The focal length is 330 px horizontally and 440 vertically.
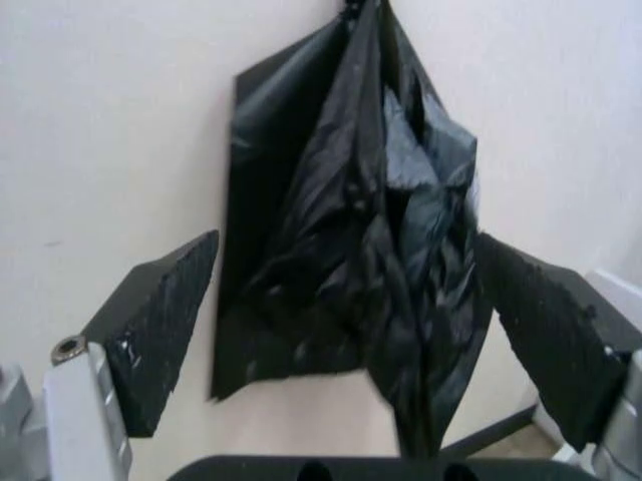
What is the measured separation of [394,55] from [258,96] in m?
0.145

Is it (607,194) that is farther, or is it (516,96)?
(607,194)

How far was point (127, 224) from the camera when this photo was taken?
12.75 inches

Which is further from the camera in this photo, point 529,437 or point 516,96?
point 529,437

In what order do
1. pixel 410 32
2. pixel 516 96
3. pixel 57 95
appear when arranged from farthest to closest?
pixel 516 96, pixel 410 32, pixel 57 95

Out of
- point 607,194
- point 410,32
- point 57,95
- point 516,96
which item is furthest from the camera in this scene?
point 607,194

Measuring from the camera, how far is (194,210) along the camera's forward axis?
13.81 inches

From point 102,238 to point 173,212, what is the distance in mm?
67

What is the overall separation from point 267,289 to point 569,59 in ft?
2.000

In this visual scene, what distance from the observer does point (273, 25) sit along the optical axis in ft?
1.083

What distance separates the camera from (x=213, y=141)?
0.338 m

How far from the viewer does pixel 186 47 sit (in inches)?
11.84

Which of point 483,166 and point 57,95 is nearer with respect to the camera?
point 57,95

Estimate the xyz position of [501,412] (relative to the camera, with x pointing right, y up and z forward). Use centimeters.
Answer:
(51.5, -36.1, 91.8)

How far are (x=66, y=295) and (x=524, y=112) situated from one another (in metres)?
0.680

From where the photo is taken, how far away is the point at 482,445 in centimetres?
92.5

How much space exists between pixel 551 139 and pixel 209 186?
0.635 metres

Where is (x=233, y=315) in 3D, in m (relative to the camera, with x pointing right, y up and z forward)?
(-0.091, -0.057, 0.342)

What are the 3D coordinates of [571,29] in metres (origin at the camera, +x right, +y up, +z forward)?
(0.425, 0.270, 0.546)

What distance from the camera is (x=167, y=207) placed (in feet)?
1.103

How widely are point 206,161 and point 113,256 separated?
0.116 meters

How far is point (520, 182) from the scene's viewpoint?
619 millimetres

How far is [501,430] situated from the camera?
0.961 meters
